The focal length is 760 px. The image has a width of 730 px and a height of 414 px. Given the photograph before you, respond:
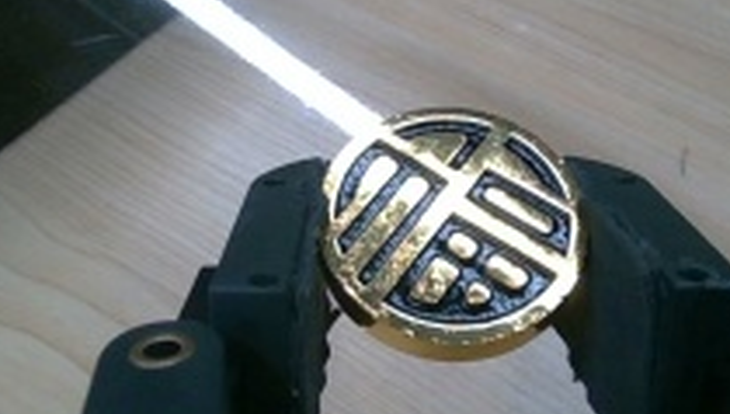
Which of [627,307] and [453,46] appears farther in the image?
[453,46]

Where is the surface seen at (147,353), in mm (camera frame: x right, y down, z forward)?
(-20, 13, 70)

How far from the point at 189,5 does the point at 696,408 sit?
23.4 centimetres

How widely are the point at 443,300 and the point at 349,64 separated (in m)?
0.164

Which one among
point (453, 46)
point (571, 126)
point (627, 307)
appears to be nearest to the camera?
point (627, 307)

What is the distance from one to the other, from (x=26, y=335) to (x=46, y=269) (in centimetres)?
1.9

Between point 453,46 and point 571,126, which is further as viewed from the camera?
point 453,46

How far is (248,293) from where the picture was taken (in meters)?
0.072

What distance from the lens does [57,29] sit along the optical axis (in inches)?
8.93

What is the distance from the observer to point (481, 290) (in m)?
0.091

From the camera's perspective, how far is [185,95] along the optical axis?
0.241 m

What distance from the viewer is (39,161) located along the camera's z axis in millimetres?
229

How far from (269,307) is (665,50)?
0.673ft

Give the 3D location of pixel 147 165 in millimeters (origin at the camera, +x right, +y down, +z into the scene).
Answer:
(-64, -13, 225)

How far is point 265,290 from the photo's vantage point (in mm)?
72

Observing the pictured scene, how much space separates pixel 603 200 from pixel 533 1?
183mm

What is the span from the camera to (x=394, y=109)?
23.1cm

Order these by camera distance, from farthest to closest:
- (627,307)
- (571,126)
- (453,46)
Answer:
(453,46), (571,126), (627,307)

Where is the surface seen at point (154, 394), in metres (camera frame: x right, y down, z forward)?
(-0.017, 0.015, 0.063)

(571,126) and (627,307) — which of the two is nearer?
(627,307)

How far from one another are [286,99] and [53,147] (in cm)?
7.3

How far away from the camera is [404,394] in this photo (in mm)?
179

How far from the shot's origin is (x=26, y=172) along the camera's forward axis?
227mm
